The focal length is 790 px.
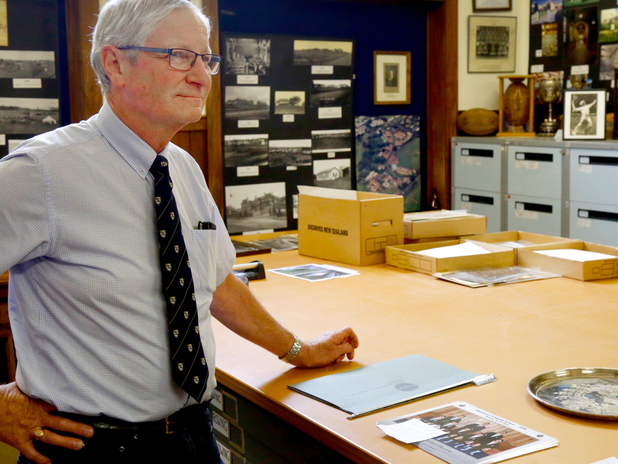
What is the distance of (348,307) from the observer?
7.54 feet

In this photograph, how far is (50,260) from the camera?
1.37 metres

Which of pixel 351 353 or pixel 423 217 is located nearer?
pixel 351 353

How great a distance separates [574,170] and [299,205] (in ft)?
7.40

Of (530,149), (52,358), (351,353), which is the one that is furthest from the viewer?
(530,149)

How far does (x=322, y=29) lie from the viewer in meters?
5.10

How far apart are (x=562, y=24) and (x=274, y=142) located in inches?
85.5

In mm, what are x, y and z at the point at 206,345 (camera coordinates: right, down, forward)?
(-194, 217, 1509)

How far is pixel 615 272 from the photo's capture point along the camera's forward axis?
2.56m

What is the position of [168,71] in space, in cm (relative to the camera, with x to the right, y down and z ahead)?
(-26, -29, 145)

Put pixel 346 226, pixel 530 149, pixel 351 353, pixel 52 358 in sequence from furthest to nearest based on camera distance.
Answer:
pixel 530 149
pixel 346 226
pixel 351 353
pixel 52 358

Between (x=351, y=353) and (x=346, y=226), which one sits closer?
(x=351, y=353)

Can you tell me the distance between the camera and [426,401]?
153cm

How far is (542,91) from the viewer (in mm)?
5238

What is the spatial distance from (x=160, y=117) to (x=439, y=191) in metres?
4.26

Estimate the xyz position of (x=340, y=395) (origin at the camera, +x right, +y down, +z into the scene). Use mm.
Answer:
(64, 329, 1586)

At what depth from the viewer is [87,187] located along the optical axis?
4.55 feet

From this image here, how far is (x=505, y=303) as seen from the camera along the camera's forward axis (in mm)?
2267

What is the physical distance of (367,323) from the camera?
2121mm

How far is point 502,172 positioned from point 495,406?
3.80 metres

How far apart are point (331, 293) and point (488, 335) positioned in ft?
2.10

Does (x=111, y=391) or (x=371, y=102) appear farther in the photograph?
(x=371, y=102)

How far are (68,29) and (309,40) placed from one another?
1536 millimetres
